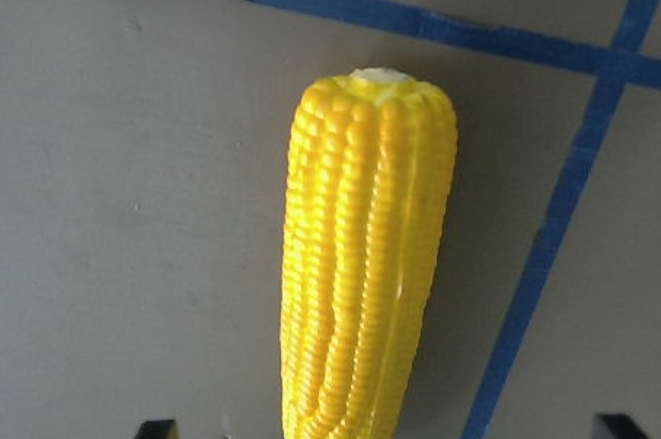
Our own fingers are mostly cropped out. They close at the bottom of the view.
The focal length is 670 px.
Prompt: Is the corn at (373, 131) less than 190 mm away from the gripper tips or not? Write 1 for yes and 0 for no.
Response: 1

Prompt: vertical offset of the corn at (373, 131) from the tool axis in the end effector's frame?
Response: up 71 mm

